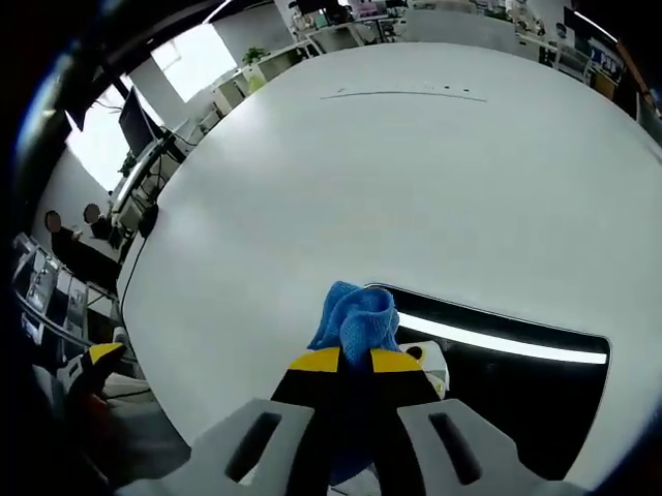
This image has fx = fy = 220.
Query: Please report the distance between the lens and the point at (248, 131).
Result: About 0.395 metres.
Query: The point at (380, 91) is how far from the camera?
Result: About 0.312 metres.
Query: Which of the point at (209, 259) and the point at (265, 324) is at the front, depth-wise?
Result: The point at (265, 324).
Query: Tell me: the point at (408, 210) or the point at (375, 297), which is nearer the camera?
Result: The point at (375, 297).
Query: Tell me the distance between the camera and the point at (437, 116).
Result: About 0.233 metres.
